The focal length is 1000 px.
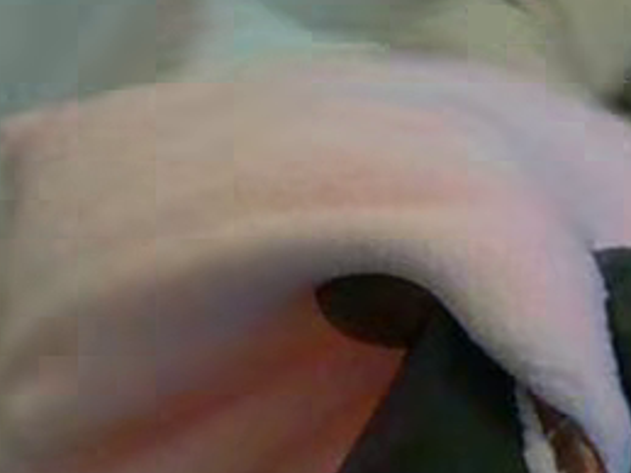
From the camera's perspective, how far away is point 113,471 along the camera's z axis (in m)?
0.120

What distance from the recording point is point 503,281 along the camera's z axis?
67 mm

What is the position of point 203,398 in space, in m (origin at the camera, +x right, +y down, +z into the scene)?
(-0.011, 0.016, 0.103)

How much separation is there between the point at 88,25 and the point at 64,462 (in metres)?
0.520

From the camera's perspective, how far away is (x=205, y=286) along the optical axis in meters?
0.090

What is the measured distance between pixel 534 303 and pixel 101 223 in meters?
0.056

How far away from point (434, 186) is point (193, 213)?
2.6cm

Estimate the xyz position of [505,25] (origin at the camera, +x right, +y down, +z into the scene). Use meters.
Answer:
(0.191, -0.212, 0.990)

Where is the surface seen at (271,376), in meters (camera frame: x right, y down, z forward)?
(-0.004, 0.013, 0.096)

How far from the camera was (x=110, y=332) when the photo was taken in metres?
0.102

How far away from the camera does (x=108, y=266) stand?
3.94 inches

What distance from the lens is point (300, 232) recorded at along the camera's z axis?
0.267 feet

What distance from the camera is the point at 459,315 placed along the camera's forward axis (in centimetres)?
6.9

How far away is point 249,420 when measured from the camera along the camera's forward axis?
0.100 meters

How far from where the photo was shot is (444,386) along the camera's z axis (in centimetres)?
6.6
